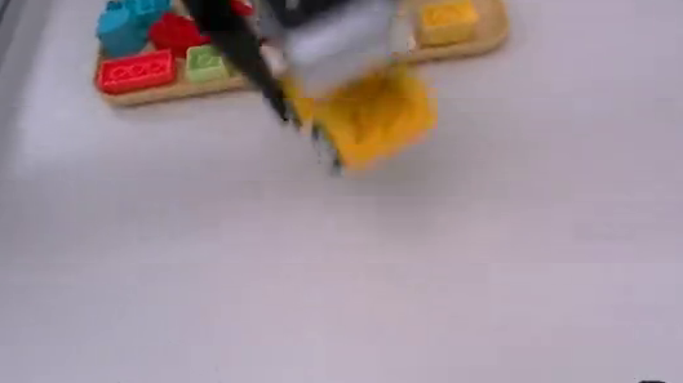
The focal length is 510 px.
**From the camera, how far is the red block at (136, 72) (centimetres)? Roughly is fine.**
The red block at (136, 72) sits about 45 centimetres away.

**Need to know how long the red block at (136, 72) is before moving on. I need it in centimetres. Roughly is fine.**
7 centimetres or so.

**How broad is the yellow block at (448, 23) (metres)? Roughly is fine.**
About 0.05 metres across.

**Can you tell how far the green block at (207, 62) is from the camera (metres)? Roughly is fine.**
About 0.44 metres.

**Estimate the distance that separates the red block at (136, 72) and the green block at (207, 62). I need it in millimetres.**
Roughly 68 millimetres.

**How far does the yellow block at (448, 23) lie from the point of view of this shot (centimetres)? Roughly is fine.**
Estimated at 44 centimetres.

